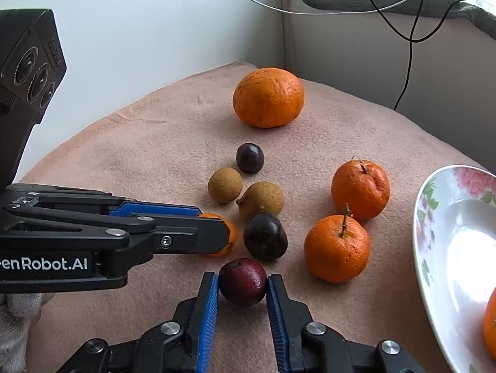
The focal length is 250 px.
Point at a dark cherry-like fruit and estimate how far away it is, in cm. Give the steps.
Location: (250, 158)
Edge pixels: (249, 173), (251, 143)
Size in pixels = sqrt((251 - 249)**2 + (173 - 143)**2) = 30 px
Physical size ~ 2.4 cm
Depth = focal length * physical size / size in pixels = 250 * 2.4 / 30 = 20.0 cm
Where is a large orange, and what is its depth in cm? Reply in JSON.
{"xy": [268, 99], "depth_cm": 20.5}
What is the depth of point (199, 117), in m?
0.270
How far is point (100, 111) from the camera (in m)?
0.281
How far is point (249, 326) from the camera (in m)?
0.121
